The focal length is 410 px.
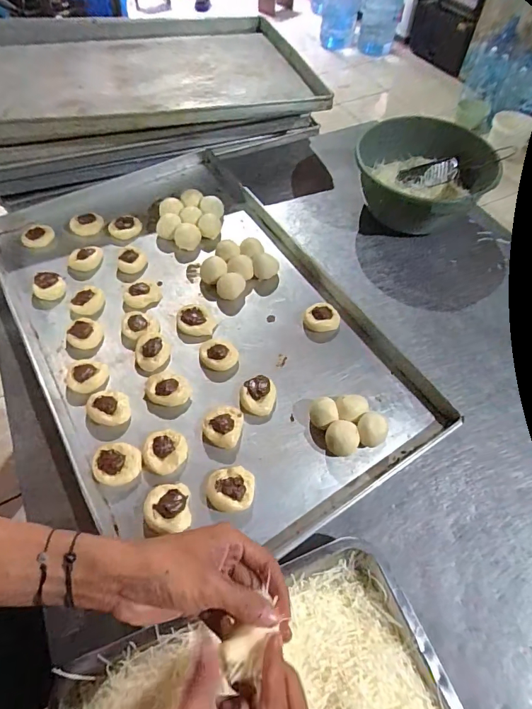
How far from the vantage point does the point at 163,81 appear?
0.864 meters

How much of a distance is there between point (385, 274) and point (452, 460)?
1.110 ft

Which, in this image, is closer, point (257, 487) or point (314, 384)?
point (257, 487)

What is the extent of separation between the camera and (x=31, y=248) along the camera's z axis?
727 millimetres

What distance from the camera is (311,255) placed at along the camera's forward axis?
2.434ft

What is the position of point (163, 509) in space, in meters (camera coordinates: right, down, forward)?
(-0.117, 0.176, 0.467)

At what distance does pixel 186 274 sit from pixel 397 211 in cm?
40.5

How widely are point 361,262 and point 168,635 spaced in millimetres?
621

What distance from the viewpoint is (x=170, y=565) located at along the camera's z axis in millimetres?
308

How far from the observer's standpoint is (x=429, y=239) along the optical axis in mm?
777

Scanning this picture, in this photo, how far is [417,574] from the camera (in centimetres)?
46.6

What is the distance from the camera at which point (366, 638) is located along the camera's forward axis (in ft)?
1.333

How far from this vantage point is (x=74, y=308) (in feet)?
2.106

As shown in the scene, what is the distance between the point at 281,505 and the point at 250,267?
1.265 feet

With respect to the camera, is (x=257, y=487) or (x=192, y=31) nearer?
(x=257, y=487)

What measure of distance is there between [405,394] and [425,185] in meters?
0.447

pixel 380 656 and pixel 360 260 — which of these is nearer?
pixel 380 656

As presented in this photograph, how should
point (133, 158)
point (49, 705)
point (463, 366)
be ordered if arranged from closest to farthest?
1. point (49, 705)
2. point (463, 366)
3. point (133, 158)

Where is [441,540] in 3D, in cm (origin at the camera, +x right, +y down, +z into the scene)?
(20.8, 22.1, 48.6)

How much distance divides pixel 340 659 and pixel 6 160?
0.915 metres

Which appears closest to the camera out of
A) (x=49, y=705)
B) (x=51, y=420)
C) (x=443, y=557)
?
(x=49, y=705)

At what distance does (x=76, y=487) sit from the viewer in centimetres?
50.6

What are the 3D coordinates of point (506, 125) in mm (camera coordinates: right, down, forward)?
(1371, -1302, 2327)
